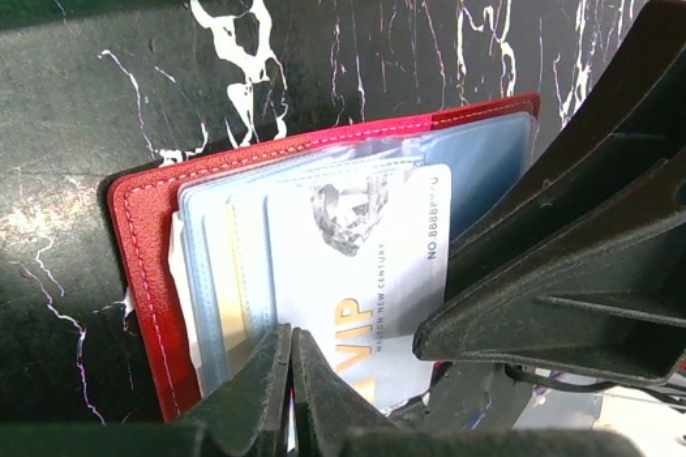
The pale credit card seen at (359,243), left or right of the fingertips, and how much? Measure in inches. 0.8 to the right
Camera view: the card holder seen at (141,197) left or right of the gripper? left
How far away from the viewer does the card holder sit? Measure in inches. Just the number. 4.6
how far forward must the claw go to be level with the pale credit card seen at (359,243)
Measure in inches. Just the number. 0.6
